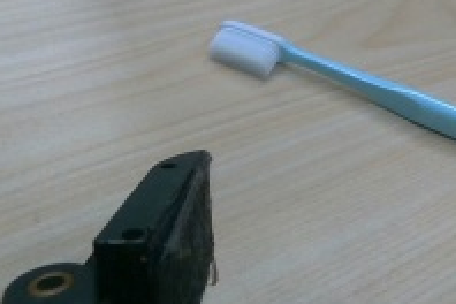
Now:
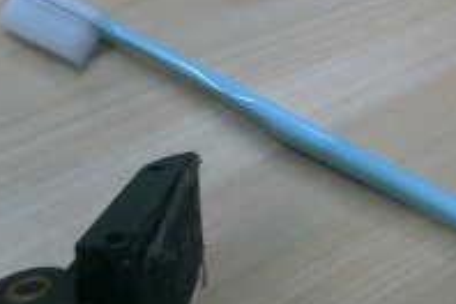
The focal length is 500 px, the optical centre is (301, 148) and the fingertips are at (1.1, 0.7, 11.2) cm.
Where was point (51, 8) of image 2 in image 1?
[248, 35]
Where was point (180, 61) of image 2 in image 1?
[343, 68]
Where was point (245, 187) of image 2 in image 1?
[387, 162]
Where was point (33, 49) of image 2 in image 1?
[230, 67]
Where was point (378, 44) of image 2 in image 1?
out of view
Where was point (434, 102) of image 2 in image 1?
out of view
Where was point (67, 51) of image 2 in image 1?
[258, 64]
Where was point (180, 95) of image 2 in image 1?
[341, 98]
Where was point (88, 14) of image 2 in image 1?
[275, 38]
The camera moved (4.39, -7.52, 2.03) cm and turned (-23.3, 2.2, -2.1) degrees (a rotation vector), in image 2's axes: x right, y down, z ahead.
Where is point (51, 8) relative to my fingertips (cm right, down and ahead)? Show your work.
In image 1: (248, 35)
Lens distortion: small
Corrected for the turn = (248, 35) rotated by (23.3, -2.2, 2.1) degrees = (225, -220)
Shift in y = -220 - 8 = -228 px
Pixels from centre = -220 - 148 = -368 px
Depth = (focal length × move down - pixels from centre × move ahead) / shift = (500 × (-7.52) - (-368) × 2.03) / (-228) = (-3760 - (-747.04)) / (-228) = -3012.96 / (-228) = 13.2 cm
Right of the camera = (x - centre x) × depth / focal length = (51 - 301) × 13.2 / 500 = -6.6 cm
Down from the camera = (y - centre y) × depth / focal length = (8 - 148) × 13.2 / 500 = -3.7 cm
From the fingertips = (right, down, depth) - fingertips = (-6.6, -3.7, 13.2) - (1.1, 0.7, 11.2) = (-7.7, -4.4, 2.0) cm
Between the fingers? no
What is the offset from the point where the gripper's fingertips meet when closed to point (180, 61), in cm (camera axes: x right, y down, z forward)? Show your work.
In image 1: (343, 68)
Lens distortion: small
Corrected for the turn = (343, 68) rotated by (23.3, -2.2, 2.1) degrees = (336, -167)
Shift in y = -167 - 61 = -228 px
Pixels from centre = -167 - 148 = -315 px
Depth = (focal length × move down - pixels from centre × move ahead) / shift = (500 × (-7.52) - (-315) × 2.03) / (-228) = (-3760 - (-639.45)) / (-228) = -3120.55 / (-228) = 13.7 cm
Right of the camera = (x - centre x) × depth / focal length = (180 - 301) × 13.7 / 500 = -3.3 cm
Down from the camera = (y - centre y) × depth / focal length = (61 - 148) × 13.7 / 500 = -2.4 cm
From the fingertips = (right, down, depth) - fingertips = (-3.3, -2.4, 13.7) - (1.1, 0.7, 11.2) = (-4.4, -3.1, 2.5) cm
Between the fingers? no
